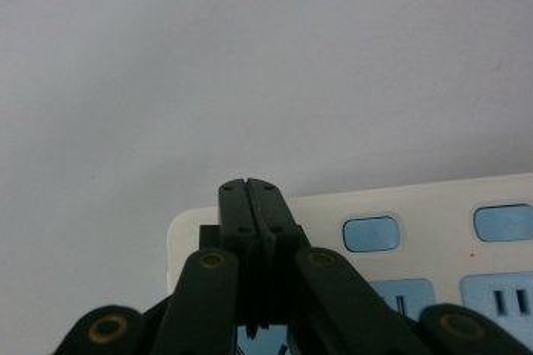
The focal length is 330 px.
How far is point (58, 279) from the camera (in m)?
0.167
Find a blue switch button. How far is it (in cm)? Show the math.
Position in the image: (371, 233)
Opposite edges: (343, 237), (398, 232)
Apparent span = sqrt((398 - 343)^2 + (237 - 232)^2) = 55 px
Physical span: about 1.8 cm
Depth = focal length * physical span / apparent span = 330 * 1.8 / 55 = 10.8 cm
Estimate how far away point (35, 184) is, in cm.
17.5
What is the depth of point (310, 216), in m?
0.120
